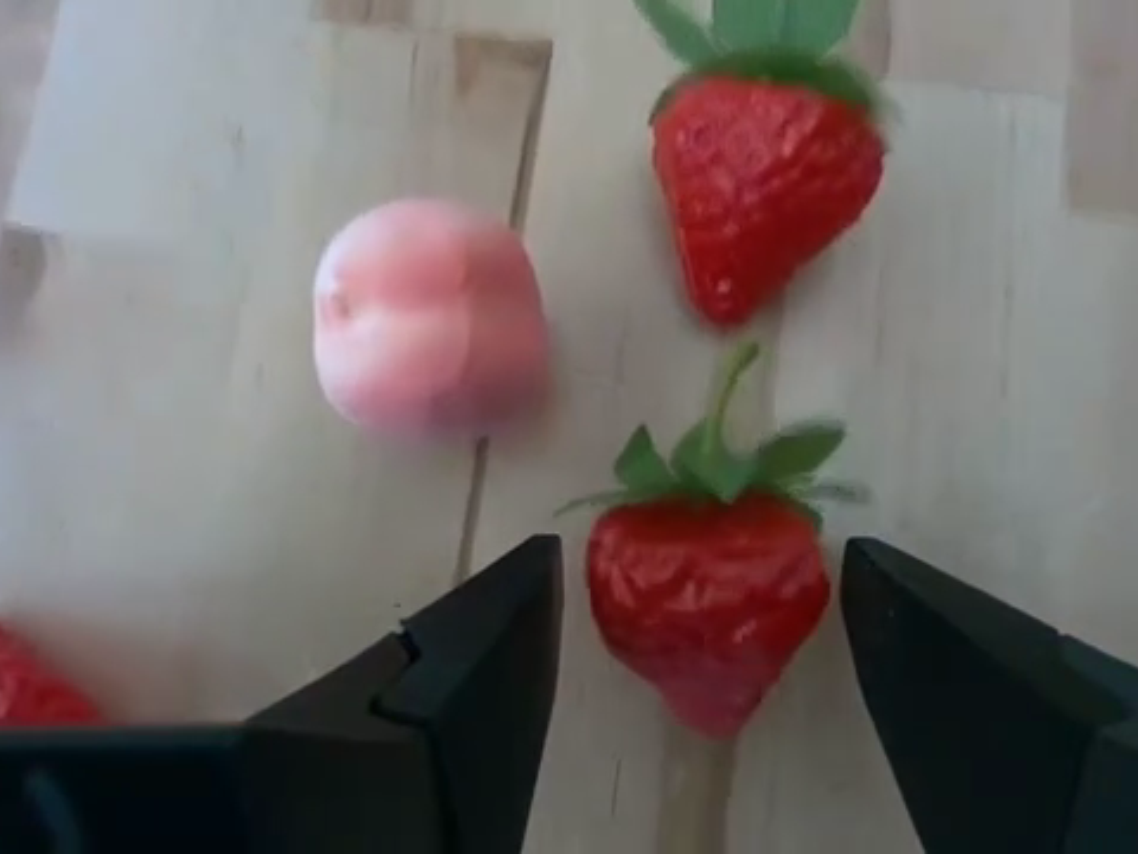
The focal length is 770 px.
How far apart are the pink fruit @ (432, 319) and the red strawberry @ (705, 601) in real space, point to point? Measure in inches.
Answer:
2.0 in
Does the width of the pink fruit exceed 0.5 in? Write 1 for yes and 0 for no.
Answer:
1
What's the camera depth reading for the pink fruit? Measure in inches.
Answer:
3.9 in
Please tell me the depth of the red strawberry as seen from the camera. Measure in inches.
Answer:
3.4 in
